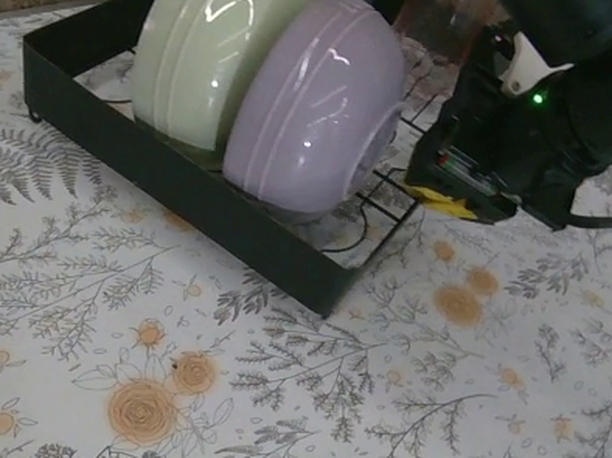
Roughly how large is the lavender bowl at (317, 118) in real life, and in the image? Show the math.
Real span: about 12.8 cm
Opposite edges: (267, 202), (379, 15)
Span in the image = sqrt((379 - 267)^2 + (202 - 15)^2) = 218 px
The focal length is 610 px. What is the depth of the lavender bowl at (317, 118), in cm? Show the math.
Distance from the camera = focal length * real span / span in the image = 610 * 12.8 / 218 = 35.8 cm
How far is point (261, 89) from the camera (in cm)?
34.5
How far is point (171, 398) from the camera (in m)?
0.366
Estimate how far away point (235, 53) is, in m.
0.362
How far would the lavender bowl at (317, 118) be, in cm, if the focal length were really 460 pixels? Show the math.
Distance from the camera = focal length * real span / span in the image = 460 * 12.8 / 218 = 27.0 cm
